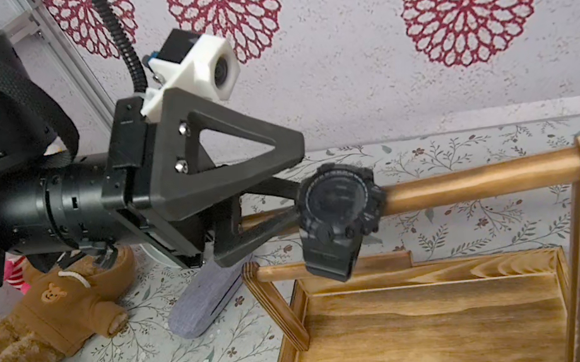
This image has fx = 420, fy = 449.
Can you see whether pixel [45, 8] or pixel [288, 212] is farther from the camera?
Pixel [45, 8]
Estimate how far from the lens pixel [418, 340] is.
43.6 centimeters
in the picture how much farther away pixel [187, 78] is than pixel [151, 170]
4.6 centimeters
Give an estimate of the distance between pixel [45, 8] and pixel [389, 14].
65.1 centimeters
